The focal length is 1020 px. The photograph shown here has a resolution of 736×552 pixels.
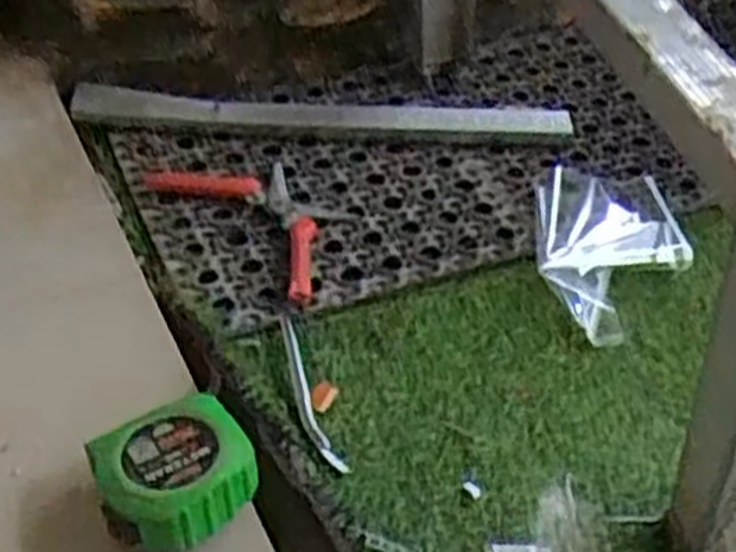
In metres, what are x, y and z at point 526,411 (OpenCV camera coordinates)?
(0.119, 0.102, 0.765)

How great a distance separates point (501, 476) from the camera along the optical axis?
2.363 ft

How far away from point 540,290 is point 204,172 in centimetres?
31.5

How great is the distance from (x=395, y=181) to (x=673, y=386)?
0.31 meters

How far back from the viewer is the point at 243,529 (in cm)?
55.7

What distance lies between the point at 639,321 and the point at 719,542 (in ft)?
0.77

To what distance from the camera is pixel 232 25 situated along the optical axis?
0.95 meters

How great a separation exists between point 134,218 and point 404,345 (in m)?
0.25

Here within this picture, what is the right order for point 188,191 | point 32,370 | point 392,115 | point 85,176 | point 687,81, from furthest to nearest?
1. point 392,115
2. point 188,191
3. point 85,176
4. point 32,370
5. point 687,81

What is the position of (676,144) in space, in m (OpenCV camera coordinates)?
(0.313, -0.133, 1.030)

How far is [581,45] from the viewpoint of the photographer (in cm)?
119.1

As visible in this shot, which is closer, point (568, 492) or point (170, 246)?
point (568, 492)

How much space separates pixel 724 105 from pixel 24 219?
49.3cm

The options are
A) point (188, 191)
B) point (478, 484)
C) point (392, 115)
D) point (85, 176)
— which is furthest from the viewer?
point (392, 115)

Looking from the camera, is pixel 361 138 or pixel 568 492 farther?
pixel 361 138

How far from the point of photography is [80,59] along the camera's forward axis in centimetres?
100.2

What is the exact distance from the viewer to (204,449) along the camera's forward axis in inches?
21.35

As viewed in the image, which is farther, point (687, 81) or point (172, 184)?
point (172, 184)

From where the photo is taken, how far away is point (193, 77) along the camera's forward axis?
1.02 metres

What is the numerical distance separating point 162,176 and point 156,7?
156mm

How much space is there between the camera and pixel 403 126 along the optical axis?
98.7cm

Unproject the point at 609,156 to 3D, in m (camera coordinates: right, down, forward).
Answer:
(0.237, -0.117, 0.999)

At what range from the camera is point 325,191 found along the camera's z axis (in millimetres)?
918
